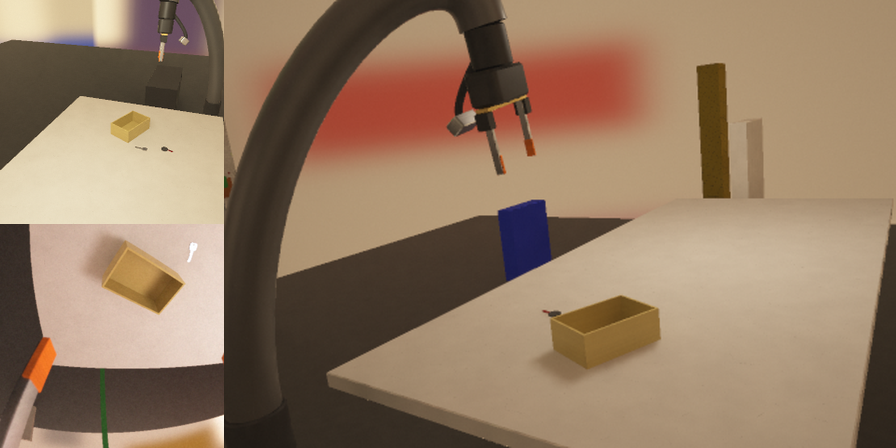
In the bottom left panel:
nearer the camera? point [128, 233] or point [57, 284]
a: point [128, 233] b: point [57, 284]
a: point [128, 233]
The bin at [141, 278] is how far from point [40, 284]?
a: 531 mm b: 268 mm
b: 268 mm
How far into the scene is the bin at [141, 278], counting from the camera?
a: 422 mm b: 213 mm c: 838 mm
a: 422 mm
Looking at this photo, what's the depth of point [66, 258]?
a: 386 mm b: 203 mm
a: 386 mm
How much is the distance from point [157, 333] to point [128, 233]?
a: 167 mm b: 333 mm
b: 333 mm
